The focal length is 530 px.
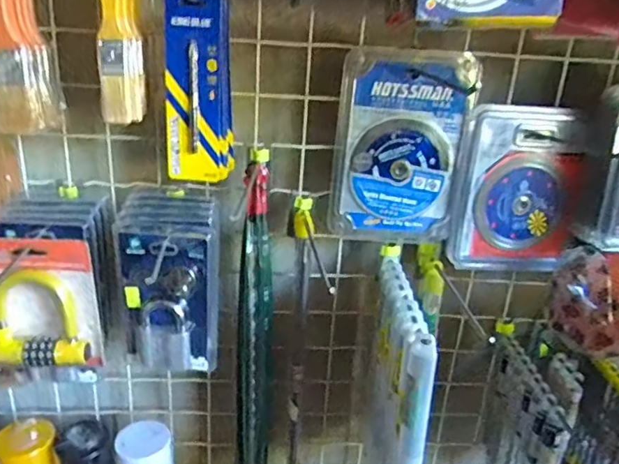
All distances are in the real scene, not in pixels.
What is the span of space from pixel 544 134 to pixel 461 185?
9.4 cm

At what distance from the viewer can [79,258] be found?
461 mm

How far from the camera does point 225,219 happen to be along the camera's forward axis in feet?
1.958

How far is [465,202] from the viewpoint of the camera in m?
0.563

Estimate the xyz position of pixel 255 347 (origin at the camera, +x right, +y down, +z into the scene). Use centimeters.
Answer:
(-6.1, 13.1, 58.9)

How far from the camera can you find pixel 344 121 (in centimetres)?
53.3

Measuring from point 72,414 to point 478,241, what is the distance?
0.549 m

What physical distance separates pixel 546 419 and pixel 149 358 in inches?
15.72

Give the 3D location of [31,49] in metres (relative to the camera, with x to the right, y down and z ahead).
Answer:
(-0.234, -0.153, 0.446)

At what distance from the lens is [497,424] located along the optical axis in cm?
63.9

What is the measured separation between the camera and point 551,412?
1.714 feet

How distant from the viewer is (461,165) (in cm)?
54.9

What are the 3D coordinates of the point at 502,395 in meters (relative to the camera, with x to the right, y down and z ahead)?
(0.232, 0.197, 0.626)

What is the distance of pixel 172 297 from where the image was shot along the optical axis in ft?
1.575

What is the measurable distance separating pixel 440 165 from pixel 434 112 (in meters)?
0.054

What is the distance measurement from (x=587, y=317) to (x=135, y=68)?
0.491 meters

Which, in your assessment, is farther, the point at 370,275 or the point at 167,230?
the point at 370,275

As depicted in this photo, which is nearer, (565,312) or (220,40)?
(220,40)

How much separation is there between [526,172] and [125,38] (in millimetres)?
409

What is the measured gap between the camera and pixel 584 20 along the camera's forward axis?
45.4 cm

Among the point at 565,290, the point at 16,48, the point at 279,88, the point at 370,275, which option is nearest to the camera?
the point at 16,48

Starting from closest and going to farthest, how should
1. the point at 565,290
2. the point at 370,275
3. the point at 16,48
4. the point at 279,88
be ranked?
1. the point at 16,48
2. the point at 565,290
3. the point at 279,88
4. the point at 370,275

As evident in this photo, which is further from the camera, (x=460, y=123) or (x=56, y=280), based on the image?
(x=460, y=123)
